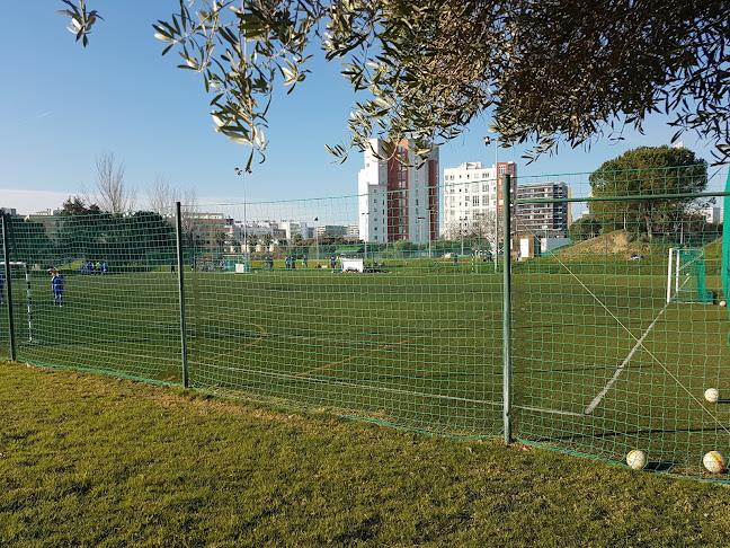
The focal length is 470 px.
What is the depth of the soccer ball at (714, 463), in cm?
388.5
